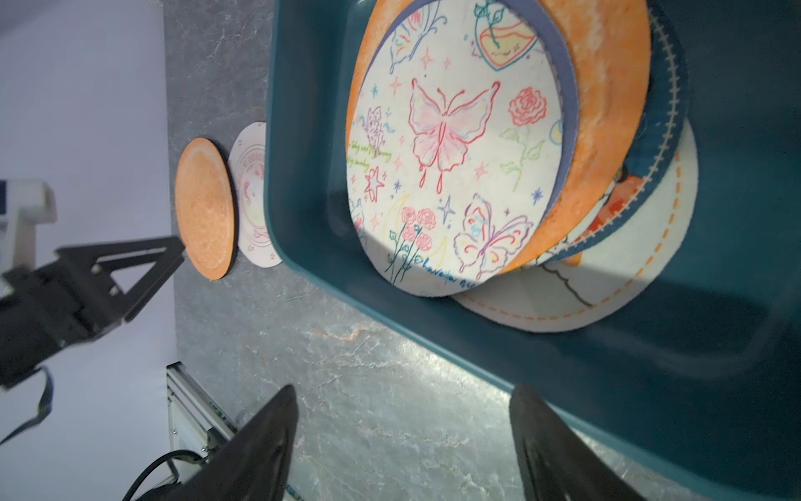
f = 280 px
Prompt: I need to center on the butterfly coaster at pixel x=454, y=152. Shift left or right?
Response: Right!

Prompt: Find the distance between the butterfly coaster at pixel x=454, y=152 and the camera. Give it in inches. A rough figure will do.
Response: Maybe 7in.

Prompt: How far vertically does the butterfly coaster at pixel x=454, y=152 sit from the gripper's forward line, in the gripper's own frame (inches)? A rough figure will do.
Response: Go 2in up.

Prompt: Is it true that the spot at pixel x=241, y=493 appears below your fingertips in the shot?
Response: Yes.

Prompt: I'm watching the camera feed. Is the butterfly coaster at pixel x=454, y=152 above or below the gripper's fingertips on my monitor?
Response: The butterfly coaster at pixel x=454, y=152 appears above the gripper's fingertips in the picture.

